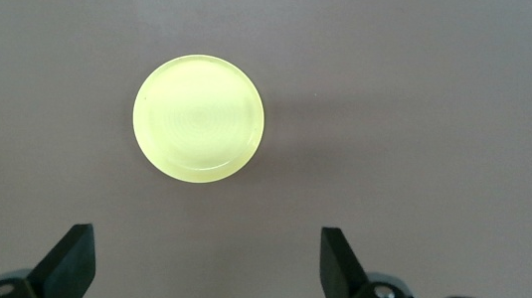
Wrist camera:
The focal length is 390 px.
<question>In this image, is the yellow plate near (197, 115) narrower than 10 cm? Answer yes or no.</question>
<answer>No</answer>
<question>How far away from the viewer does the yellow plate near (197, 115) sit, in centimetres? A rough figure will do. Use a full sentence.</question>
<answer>The depth of the yellow plate near (197, 115) is 56 cm.</answer>
